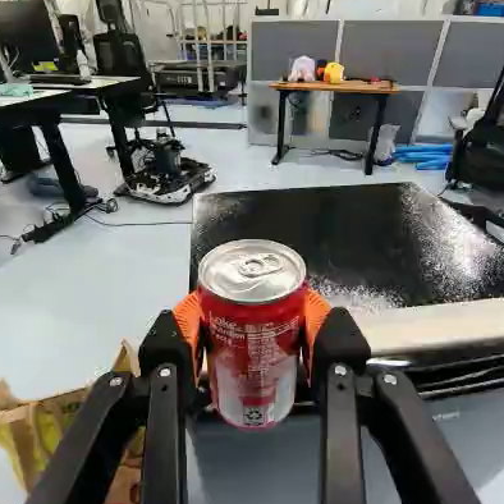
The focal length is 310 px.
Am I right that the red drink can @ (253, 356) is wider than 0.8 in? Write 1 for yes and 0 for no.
1
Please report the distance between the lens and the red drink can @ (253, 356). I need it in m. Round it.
About 0.16 m
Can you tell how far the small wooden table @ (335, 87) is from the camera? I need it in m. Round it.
About 2.43 m
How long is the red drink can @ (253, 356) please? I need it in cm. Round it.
About 12 cm
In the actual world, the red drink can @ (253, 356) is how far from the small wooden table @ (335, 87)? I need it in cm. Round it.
About 271 cm
